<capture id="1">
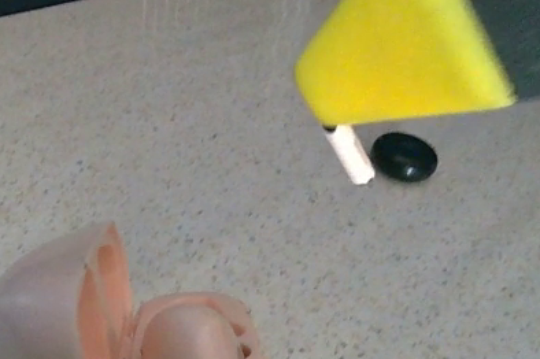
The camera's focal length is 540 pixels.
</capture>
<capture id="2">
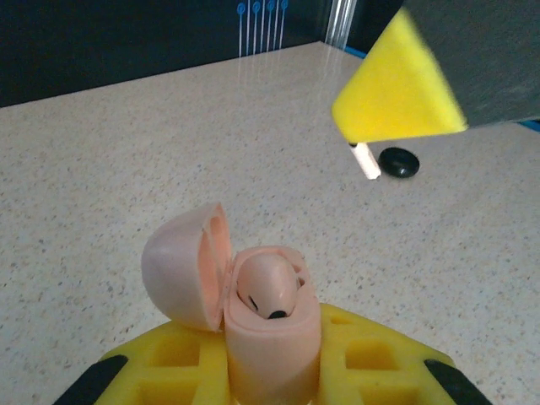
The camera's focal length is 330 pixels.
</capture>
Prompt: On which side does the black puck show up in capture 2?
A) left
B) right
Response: B

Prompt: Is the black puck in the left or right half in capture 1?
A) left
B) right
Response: B

